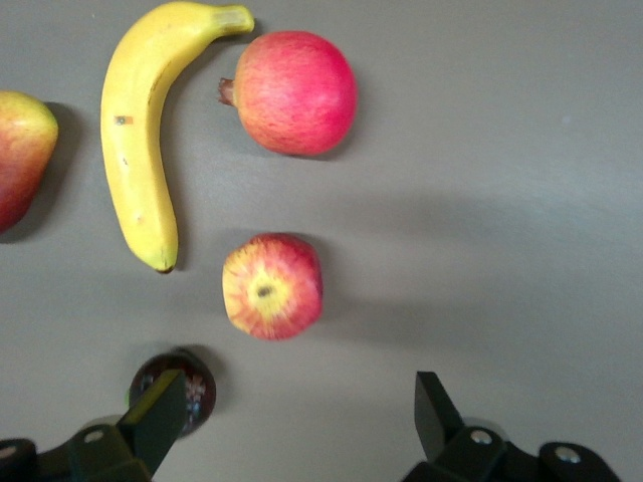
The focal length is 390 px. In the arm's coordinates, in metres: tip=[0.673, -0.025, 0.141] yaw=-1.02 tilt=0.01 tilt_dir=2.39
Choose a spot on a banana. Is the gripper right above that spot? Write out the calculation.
Banana: pixel (171, 35)
Spot straight below the gripper: (310, 329)
Gap right in the image ~ -0.085 m
Gap up in the image ~ 0.191 m
Image right, in the arm's axes = (cos(yaw), sin(yaw)) = (cos(-1.02), sin(-1.02)) = (0.523, -0.852)
Image up, in the arm's axes = (-sin(yaw), cos(yaw)) = (0.852, 0.523)
Move = gap right * image right + gap up * image up = -0.085 * (0.523, -0.852) + 0.191 * (0.852, 0.523) = (0.118, 0.172) m
Target = tip + move = (0.673, -0.025) + (0.118, 0.172) = (0.791, 0.147) m
Distance to move = sqrt(0.118**2 + 0.172**2) = 0.209 m
Lined up (within 0.02 m)? 0.209 >= 0.02, so no
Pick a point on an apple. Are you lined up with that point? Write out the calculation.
Apple: pixel (273, 290)
Spot straight below the gripper: (310, 329)
Gap right in the image ~ -0.022 m
Gap up in the image ~ 0.027 m
Image right, in the arm's axes = (cos(yaw), sin(yaw)) = (cos(-1.02), sin(-1.02)) = (0.523, -0.852)
Image up, in the arm's axes = (-sin(yaw), cos(yaw)) = (0.852, 0.523)
Move = gap right * image right + gap up * image up = -0.022 * (0.523, -0.852) + 0.027 * (0.852, 0.523) = (0.011, 0.033) m
Target = tip + move = (0.673, -0.025) + (0.011, 0.033) = (0.684, 0.008) m
Distance to move = sqrt(0.011**2 + 0.033**2) = 0.035 m
Lined up (within 0.02 m)? 0.035 >= 0.02, so no
